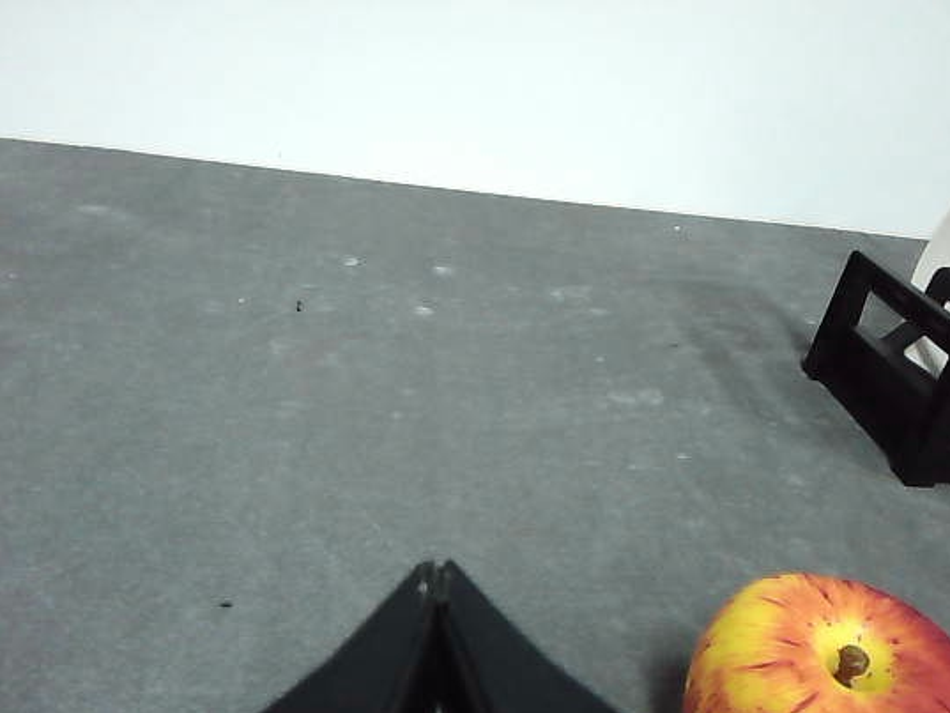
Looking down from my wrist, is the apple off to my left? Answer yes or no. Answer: No.
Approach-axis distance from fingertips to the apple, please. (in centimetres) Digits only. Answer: 5.5
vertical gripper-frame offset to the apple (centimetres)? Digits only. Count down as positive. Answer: +5.4
